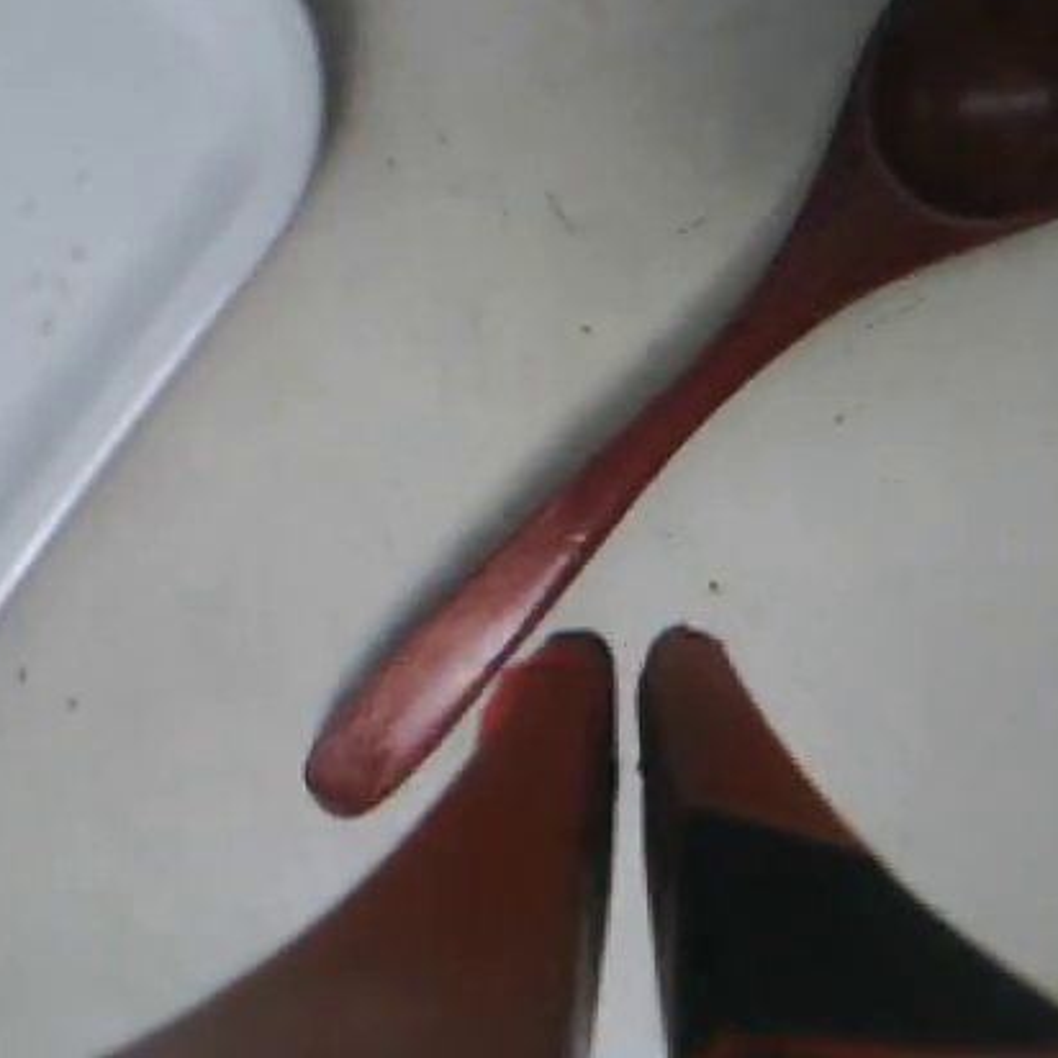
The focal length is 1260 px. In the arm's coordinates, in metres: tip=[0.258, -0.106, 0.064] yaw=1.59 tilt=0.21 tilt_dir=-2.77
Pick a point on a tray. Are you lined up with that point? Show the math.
Tray: at (65, 88)
Where the gripper would land: (667, 520)
Error right in the image ≈ -0.090 m
Error up in the image ≈ 0.064 m
Image right, in the arm's axes = (cos(yaw), sin(yaw)) = (cos(1.59), sin(1.59)) = (-0.019, 1.000)
Image up, in the arm's axes = (-sin(yaw), cos(yaw)) = (-1.000, -0.019)
Move = error right × image right + error up × image up = -0.090 × (-0.019, 1.000) + 0.064 × (-1.000, -0.019) = (-0.062, -0.091) m
Target = tip + move = (0.258, -0.106) + (-0.062, -0.091) = (0.196, -0.197) m
Distance to move = √((-0.062)² + (-0.091)²) = 0.110 m
Lined up (within 0.02 m)? 0.110 ≥ 0.02, so no
